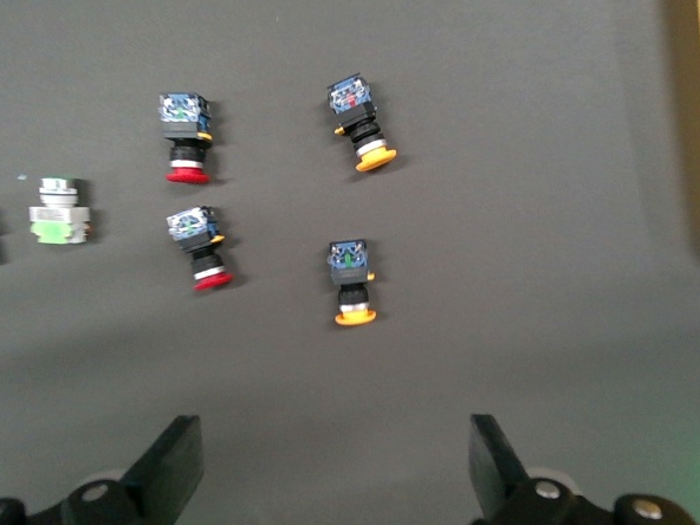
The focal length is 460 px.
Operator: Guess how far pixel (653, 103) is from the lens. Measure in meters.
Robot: 0.409m
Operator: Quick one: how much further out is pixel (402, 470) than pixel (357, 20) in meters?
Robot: 0.069m
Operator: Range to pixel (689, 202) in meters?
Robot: 0.421m
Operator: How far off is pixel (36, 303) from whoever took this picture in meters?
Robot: 0.480m
